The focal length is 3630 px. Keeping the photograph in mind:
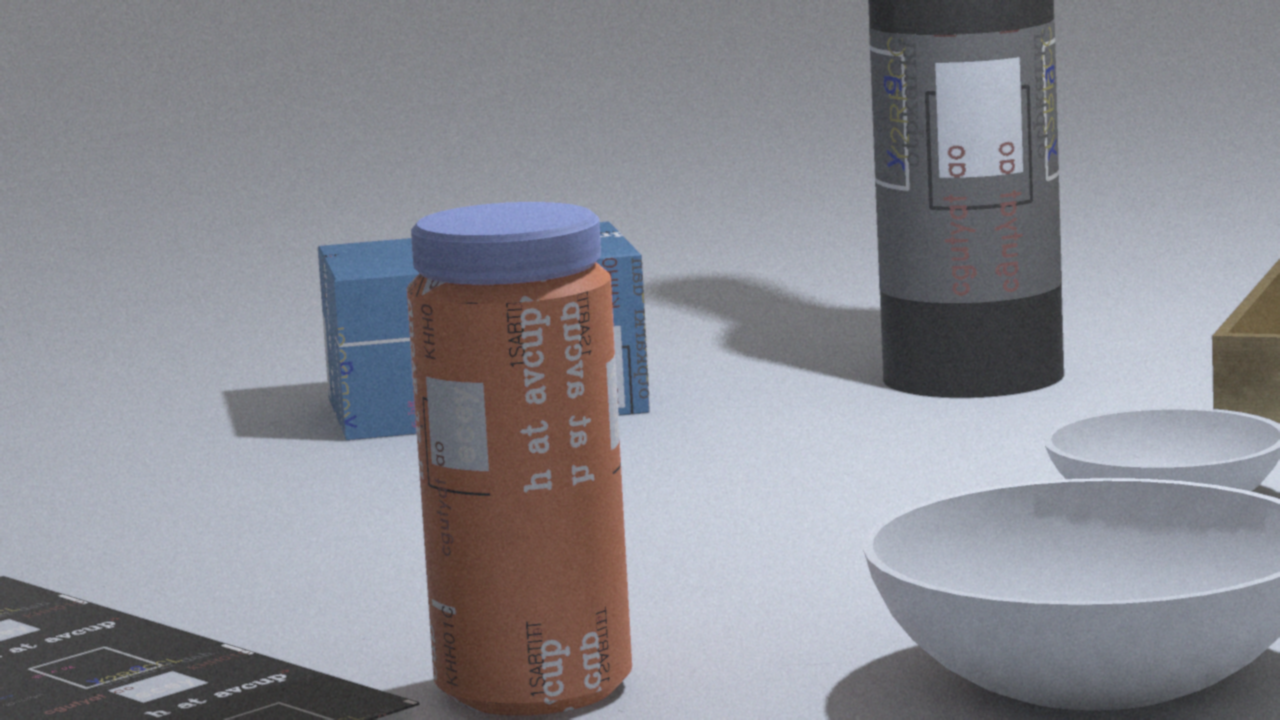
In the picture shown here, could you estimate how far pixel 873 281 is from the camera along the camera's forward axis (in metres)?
1.731

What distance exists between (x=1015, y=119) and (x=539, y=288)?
431 millimetres

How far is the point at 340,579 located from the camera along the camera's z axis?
127.5cm

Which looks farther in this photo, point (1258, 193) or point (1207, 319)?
point (1258, 193)

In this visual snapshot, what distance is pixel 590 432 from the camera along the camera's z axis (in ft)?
3.607

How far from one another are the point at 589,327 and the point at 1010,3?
0.420 metres

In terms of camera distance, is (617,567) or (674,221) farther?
(674,221)

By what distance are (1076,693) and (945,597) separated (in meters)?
0.049

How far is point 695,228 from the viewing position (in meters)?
1.888

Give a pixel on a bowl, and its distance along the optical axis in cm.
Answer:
[1167,444], 134.3 cm

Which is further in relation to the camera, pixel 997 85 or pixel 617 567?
pixel 997 85

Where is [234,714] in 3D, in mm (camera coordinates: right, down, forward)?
(-123, 107, 1101)

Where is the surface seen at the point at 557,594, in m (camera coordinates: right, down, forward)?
(-0.025, 0.071, 1.102)

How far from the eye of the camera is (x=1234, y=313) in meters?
1.412

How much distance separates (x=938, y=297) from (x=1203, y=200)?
1.460 ft

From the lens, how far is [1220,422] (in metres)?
1.338

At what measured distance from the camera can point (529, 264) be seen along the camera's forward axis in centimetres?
108.1

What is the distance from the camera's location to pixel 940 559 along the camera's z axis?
115.7cm
